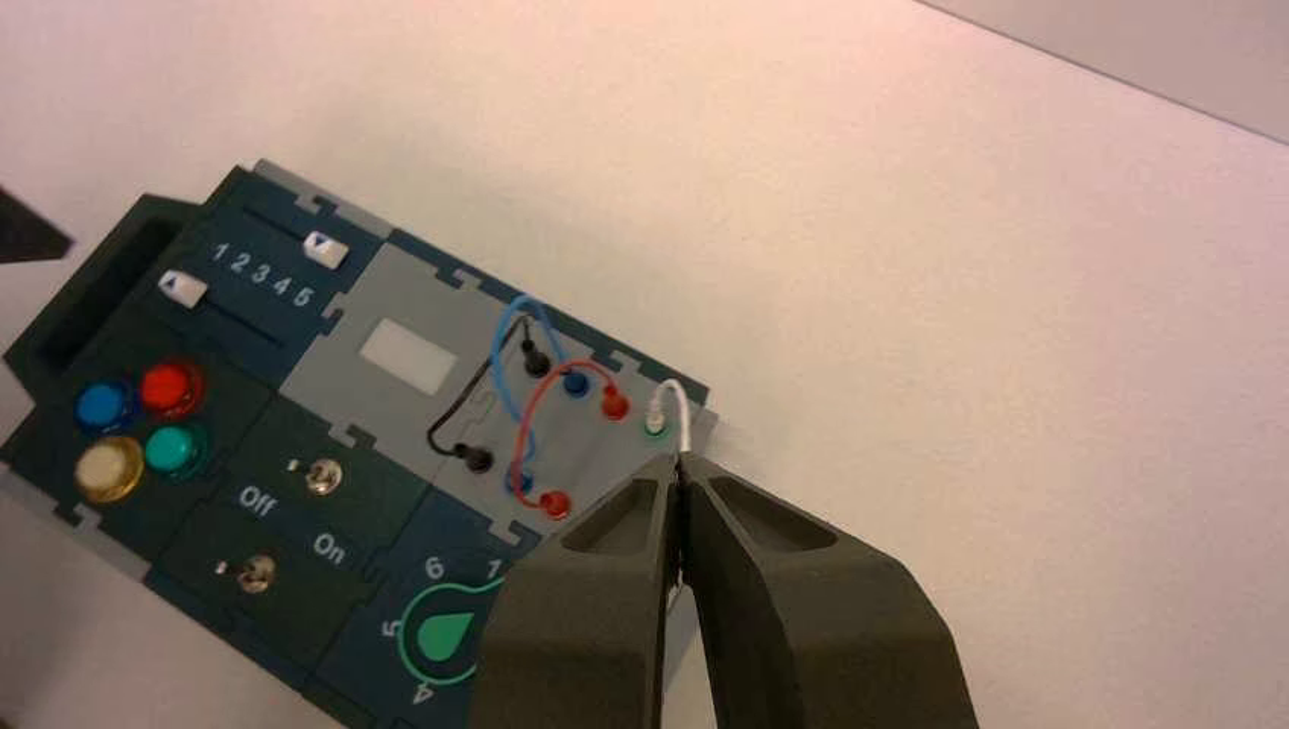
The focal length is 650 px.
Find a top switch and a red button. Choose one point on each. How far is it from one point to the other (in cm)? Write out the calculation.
Top switch: pixel (324, 249), depth ≈ 34.0 cm
Red button: pixel (172, 388), depth ≈ 32.7 cm
Difference in the image plane ≈ 10.2 cm
Depth difference = 34.0 − 32.7 = 1.3 cm
Distance = √(difference in the image plane² + depth difference²) = √(10.2² + 1.3²) = 10.3 cm
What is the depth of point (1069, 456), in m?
0.39
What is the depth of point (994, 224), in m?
0.43
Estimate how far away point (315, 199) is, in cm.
36.5
